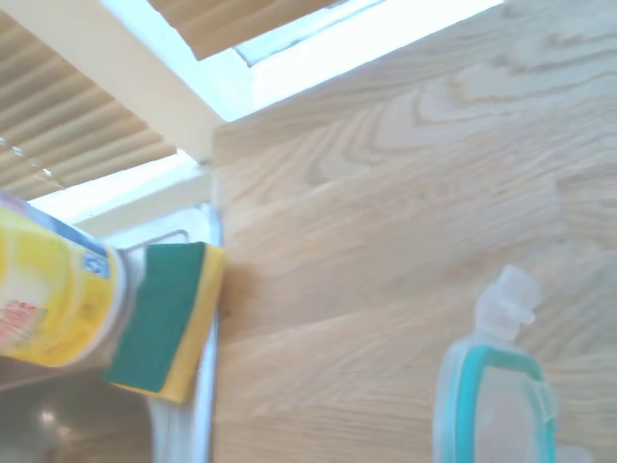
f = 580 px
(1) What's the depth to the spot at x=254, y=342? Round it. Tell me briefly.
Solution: Somewhere near 15 inches.
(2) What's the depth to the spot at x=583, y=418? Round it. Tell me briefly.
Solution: Somewhere near 11 inches.
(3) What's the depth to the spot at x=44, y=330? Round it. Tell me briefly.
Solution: Somewhere near 15 inches.
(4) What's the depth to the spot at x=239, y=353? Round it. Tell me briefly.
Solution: Somewhere near 15 inches.
